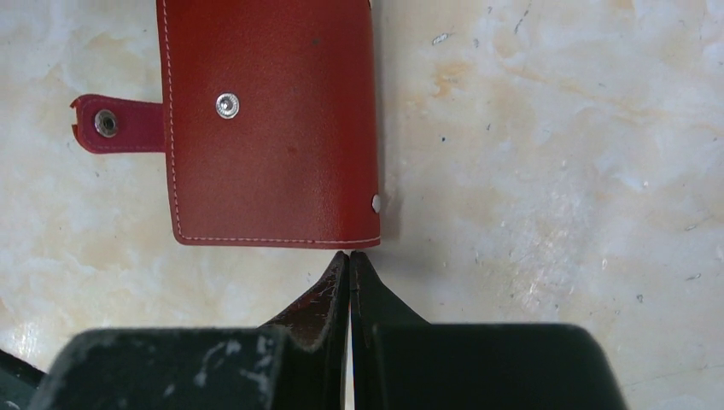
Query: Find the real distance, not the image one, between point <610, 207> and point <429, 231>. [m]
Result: 0.06 meters
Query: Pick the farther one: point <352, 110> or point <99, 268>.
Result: point <99, 268>
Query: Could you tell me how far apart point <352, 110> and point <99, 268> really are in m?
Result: 0.15 meters
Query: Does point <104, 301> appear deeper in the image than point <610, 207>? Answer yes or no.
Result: yes
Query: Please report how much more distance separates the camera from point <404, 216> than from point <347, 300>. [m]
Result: 0.05 meters
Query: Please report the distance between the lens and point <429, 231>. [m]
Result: 0.14 meters
